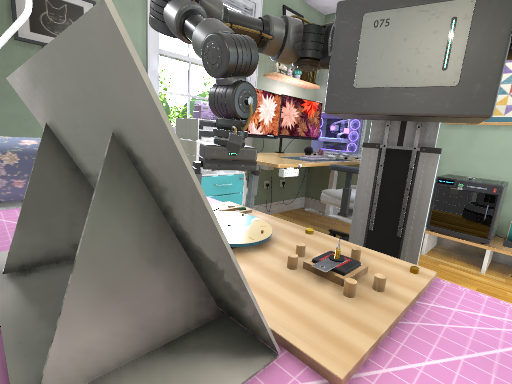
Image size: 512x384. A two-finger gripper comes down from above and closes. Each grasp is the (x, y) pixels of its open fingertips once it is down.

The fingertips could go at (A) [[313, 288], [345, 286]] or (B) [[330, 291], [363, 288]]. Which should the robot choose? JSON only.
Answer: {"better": "B", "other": "slips"}

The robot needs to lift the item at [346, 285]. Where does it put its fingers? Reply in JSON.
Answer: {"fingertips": [[335, 288], [364, 296]]}

